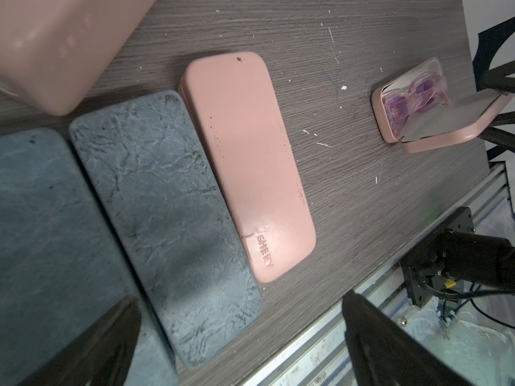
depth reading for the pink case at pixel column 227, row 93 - 15.1 cm.
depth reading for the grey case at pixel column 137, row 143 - 12.3 cm.
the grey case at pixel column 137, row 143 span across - 6.3 cm.
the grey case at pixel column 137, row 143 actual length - 15.4 cm.
